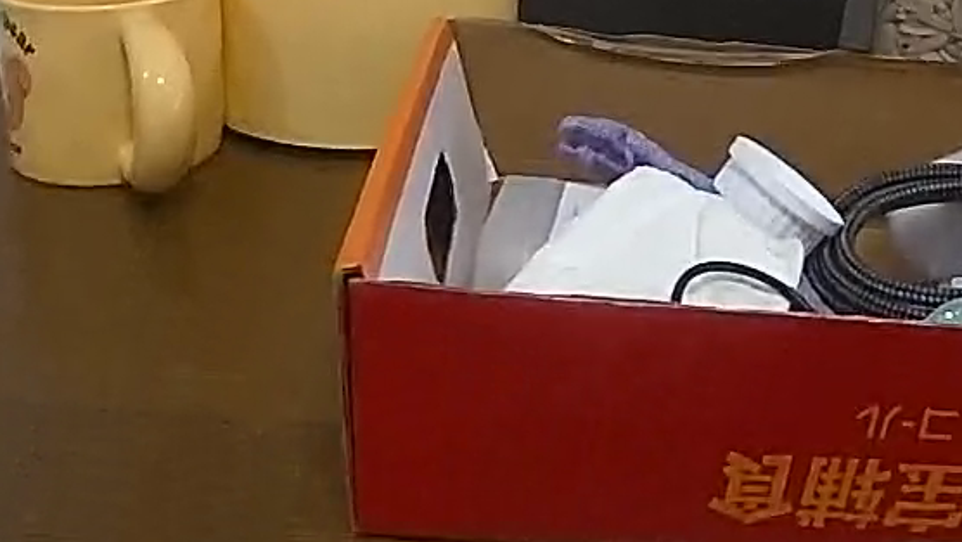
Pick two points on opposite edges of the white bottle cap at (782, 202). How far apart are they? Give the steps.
Real size ≈ 3.7 cm
Endpoints: (727, 158), (824, 236)
Size in the image = √((824 − 727)² + (236 − 158)²) = 124 px
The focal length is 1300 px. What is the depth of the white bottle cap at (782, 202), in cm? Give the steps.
Depth = focal length × real size ÷ size in the image = 1300 × 3.7 ÷ 124 = 38.8 cm
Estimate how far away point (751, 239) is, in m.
0.360
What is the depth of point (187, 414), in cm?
36.2
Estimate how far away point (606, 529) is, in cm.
30.9
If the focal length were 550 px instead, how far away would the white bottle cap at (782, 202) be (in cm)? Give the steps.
Depth = focal length × real size ÷ size in the image = 550 × 3.7 ÷ 124 = 16.4 cm
